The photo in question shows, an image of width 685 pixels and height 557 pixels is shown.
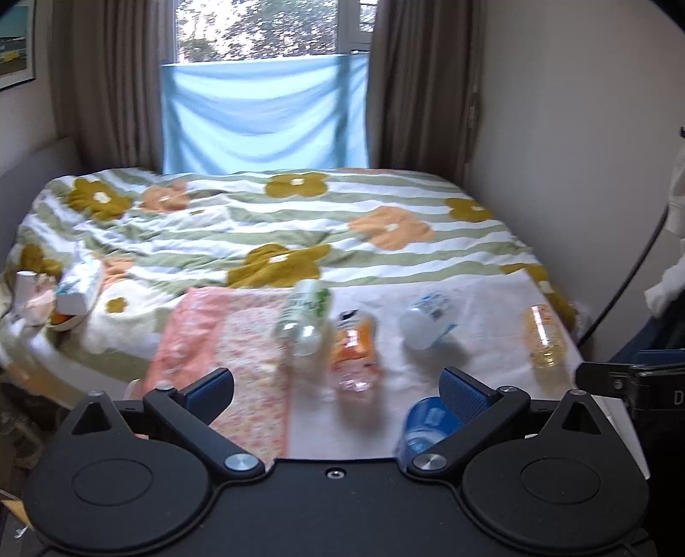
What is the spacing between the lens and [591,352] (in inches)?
31.20

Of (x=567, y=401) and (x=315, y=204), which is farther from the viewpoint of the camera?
(x=315, y=204)

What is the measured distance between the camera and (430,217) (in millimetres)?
1106

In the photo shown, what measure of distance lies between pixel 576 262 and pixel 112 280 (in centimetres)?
149.3

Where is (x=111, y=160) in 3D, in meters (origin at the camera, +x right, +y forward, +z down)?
(-1.189, 1.260, -0.719)

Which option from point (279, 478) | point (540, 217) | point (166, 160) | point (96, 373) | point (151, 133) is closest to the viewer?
point (279, 478)

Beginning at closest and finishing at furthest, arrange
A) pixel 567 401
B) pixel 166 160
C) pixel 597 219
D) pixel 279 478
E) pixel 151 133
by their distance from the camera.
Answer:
pixel 279 478 → pixel 567 401 → pixel 597 219 → pixel 151 133 → pixel 166 160

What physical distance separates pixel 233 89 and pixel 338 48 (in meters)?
0.582

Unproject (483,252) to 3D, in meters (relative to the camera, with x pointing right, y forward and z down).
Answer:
(0.423, 0.840, -0.128)

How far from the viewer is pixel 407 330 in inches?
16.26

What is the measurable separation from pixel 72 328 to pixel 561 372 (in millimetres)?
1069

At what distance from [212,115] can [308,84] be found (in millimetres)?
528

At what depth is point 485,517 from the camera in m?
0.042

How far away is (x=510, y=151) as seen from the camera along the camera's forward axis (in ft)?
3.703

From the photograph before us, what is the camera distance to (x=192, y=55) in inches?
45.72

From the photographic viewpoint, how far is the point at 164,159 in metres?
1.481

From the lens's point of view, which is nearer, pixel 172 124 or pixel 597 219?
pixel 597 219

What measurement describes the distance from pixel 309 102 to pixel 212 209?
2.759 ft

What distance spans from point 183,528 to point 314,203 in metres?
1.169

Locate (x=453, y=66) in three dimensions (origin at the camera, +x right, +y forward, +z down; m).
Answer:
(0.585, 1.204, -1.148)

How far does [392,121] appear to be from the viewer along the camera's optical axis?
1441 millimetres

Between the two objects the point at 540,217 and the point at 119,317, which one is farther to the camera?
the point at 540,217

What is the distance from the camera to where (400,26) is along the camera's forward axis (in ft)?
3.594
